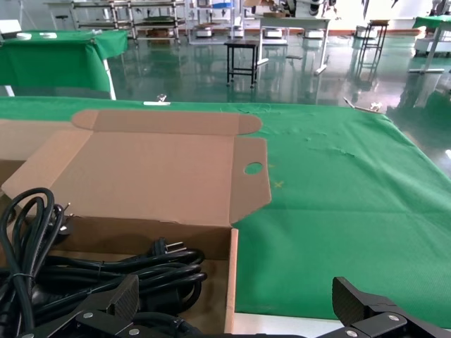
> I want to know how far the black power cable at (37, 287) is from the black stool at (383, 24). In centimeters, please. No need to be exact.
The black power cable at (37, 287) and the black stool at (383, 24) are 416cm apart.
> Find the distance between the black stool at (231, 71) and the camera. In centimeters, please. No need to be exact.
The black stool at (231, 71) sits 289cm from the camera.
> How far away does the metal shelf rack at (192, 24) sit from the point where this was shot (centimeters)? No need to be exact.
The metal shelf rack at (192, 24) is at a depth of 476cm.
